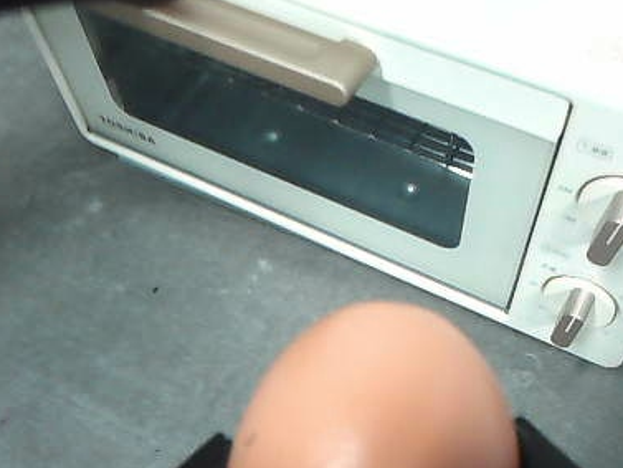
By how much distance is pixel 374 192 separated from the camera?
0.475 m

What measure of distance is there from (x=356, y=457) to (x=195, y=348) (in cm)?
36.1

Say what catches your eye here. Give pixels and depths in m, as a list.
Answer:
- oven (486,76): 0.282 m

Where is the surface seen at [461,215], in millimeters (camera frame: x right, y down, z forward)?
(74, -9, 361)

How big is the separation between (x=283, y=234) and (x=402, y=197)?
0.264ft

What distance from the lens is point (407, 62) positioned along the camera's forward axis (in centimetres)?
29.9

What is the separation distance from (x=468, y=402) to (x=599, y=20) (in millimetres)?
233

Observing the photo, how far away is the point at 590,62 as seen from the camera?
10.68 inches

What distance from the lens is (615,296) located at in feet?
1.106

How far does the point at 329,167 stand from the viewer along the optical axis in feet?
1.602

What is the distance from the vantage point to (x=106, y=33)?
16.85 inches

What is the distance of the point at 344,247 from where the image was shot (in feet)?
1.445

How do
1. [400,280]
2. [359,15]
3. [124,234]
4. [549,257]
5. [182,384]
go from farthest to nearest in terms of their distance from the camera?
[124,234]
[400,280]
[182,384]
[549,257]
[359,15]

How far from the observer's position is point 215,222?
493 mm

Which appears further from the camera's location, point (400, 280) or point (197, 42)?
point (400, 280)

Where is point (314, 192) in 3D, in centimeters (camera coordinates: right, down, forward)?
(0.2, -2.3, 42.0)

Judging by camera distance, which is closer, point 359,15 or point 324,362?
point 324,362

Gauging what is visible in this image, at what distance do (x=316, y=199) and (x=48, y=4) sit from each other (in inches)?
6.67
